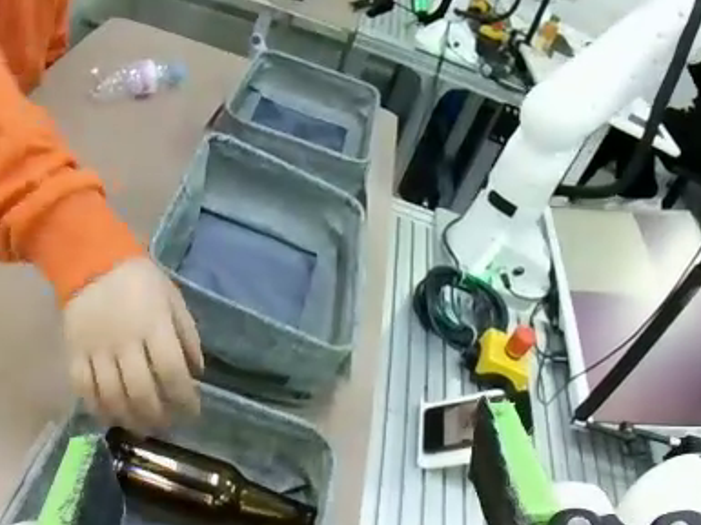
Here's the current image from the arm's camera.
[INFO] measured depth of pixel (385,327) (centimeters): 101.1
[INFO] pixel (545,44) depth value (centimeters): 236.3
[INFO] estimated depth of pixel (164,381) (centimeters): 42.9
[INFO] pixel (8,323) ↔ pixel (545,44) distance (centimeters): 226.0
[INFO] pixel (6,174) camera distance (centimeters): 44.3
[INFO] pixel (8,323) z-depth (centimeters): 59.8
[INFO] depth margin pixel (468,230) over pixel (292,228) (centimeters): 31.1
